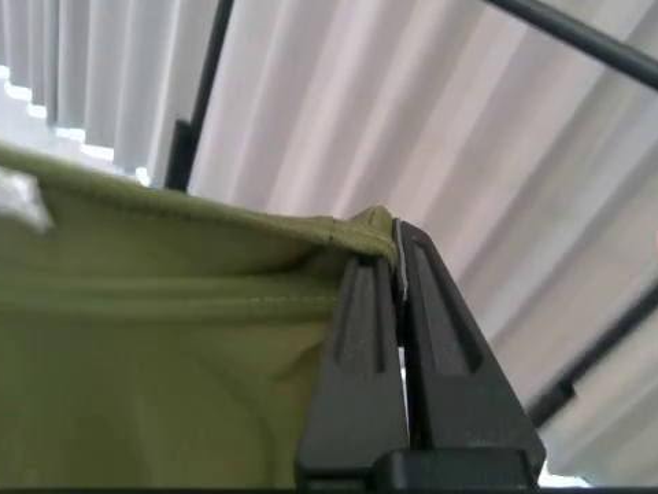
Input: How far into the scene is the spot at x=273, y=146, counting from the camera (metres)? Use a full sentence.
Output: In this image, the depth of the spot at x=273, y=146 is roughly 1.554 m.
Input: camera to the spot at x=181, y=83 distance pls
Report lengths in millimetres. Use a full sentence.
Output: The z-distance from the camera to the spot at x=181, y=83 is 1620 mm.
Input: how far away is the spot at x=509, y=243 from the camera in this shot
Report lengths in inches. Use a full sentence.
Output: In this image, the depth of the spot at x=509, y=243 is roughly 48.4 in.
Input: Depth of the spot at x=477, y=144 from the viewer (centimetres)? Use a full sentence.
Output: Measured from the camera, the spot at x=477, y=144 is 119.4 cm away.
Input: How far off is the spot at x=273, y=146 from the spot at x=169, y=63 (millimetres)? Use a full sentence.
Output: Measured in 3D, the distance from the spot at x=169, y=63 to the spot at x=273, y=146 is 478 mm.
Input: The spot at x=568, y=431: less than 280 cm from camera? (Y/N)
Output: Y
